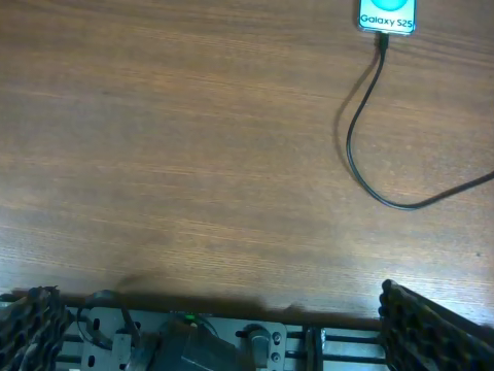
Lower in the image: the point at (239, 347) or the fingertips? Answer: The point at (239, 347).
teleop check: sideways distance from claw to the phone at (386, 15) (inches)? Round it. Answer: 8 inches right.
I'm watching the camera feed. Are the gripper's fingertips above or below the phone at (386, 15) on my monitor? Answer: Below.
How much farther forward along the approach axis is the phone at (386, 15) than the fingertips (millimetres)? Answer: 381 millimetres.
